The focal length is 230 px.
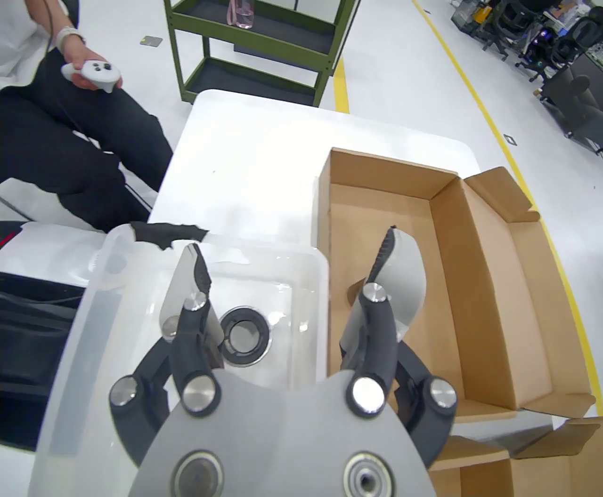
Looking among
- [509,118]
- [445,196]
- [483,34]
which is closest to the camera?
[445,196]

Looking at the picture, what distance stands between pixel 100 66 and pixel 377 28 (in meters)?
2.679

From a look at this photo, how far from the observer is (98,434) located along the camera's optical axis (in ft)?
0.661

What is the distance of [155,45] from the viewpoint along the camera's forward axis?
1367 millimetres

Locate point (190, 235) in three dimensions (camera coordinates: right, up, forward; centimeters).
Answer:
(-9.2, 0.4, 19.8)

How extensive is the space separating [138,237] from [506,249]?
20.88 inches

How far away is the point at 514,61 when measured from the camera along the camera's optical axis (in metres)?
2.587

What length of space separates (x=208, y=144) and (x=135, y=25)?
1960 mm

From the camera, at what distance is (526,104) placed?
2.058 meters

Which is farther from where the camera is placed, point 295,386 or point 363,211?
point 363,211

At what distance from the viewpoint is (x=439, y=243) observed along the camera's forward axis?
13.72 inches

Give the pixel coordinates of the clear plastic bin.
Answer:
(264, 254)

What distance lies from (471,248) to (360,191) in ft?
0.587

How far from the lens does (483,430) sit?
0.834 ft

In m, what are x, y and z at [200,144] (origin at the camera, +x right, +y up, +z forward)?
(-0.156, 0.157, 0.368)

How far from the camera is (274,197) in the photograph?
1.144ft

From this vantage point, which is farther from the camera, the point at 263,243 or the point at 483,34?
the point at 483,34

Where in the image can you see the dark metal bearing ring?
(244, 335)

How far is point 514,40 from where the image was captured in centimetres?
251.5
